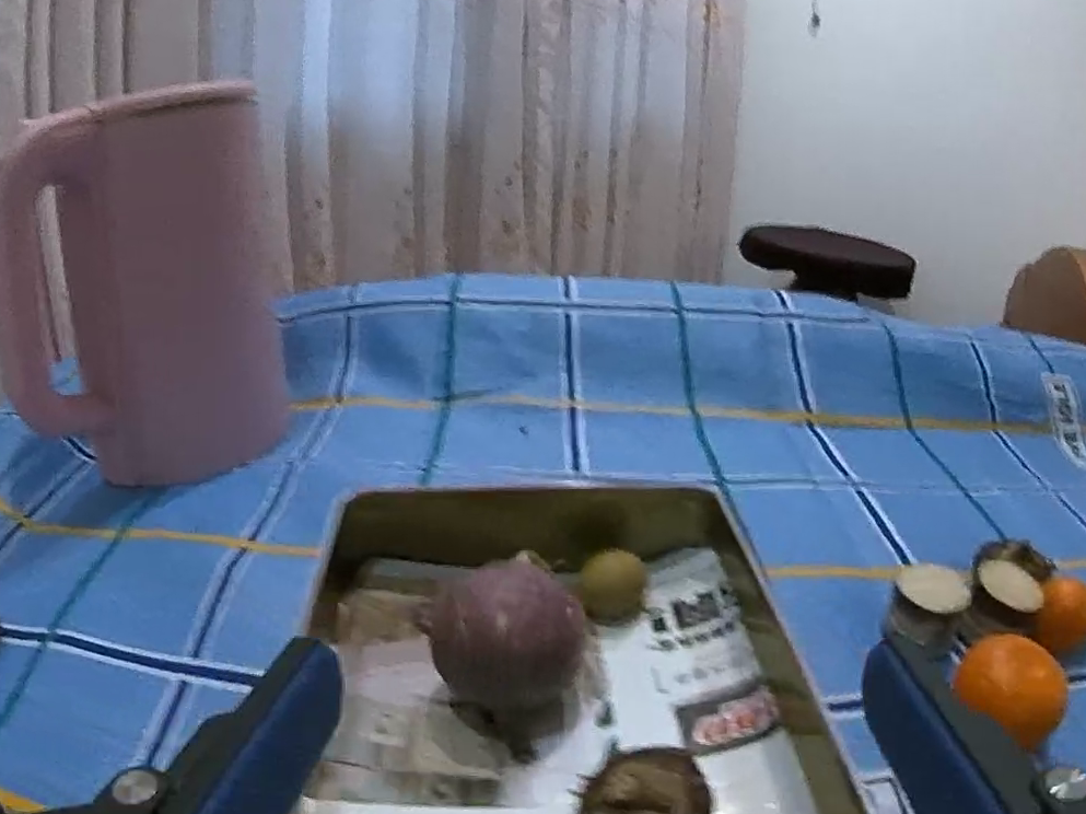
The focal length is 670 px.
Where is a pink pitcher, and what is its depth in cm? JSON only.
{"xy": [143, 291], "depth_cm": 27.5}
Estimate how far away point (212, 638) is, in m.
0.222
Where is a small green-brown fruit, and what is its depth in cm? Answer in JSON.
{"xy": [614, 583], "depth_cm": 25.1}
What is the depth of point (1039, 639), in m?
0.240
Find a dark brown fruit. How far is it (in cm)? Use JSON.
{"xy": [646, 811], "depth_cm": 16.1}
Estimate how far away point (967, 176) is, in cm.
209.4
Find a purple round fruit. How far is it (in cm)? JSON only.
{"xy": [510, 636], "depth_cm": 19.2}
